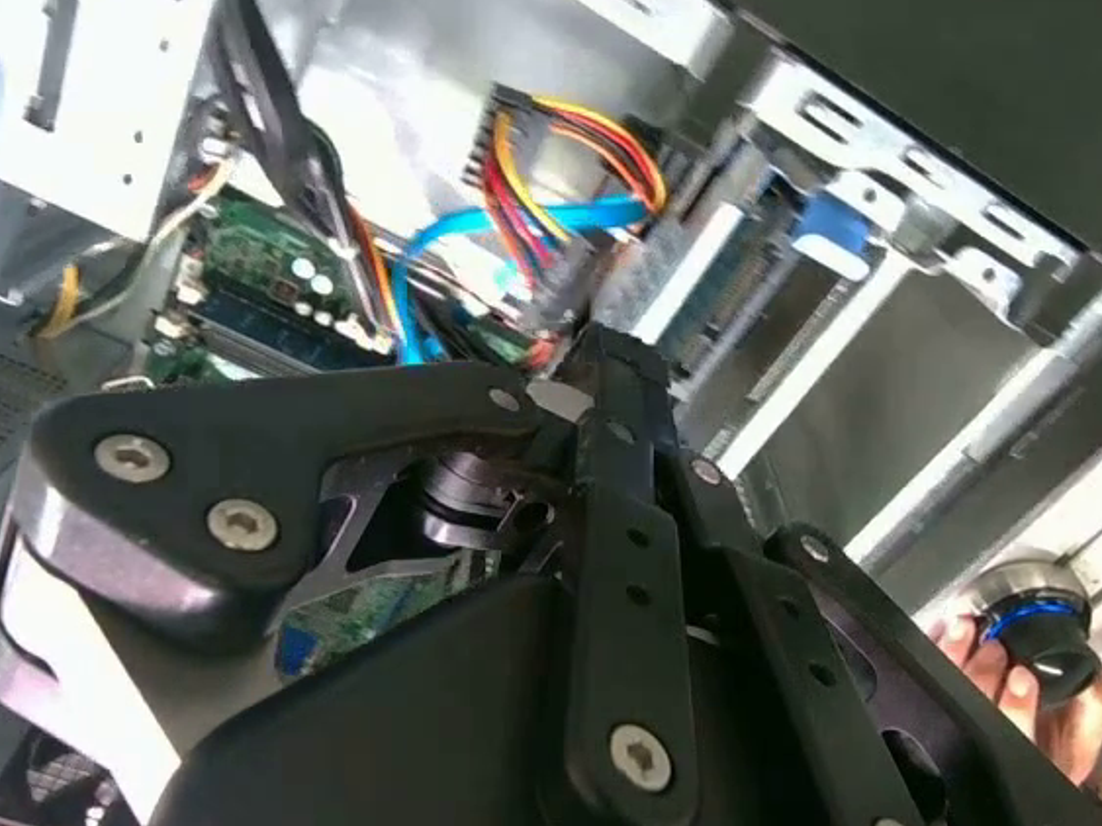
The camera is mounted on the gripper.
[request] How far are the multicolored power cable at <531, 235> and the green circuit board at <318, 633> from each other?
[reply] 34.9 cm
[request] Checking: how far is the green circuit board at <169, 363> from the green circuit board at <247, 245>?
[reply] 7.2 cm
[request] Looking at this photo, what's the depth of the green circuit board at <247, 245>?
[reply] 32.3 cm
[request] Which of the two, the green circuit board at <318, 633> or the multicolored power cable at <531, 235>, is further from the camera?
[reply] The green circuit board
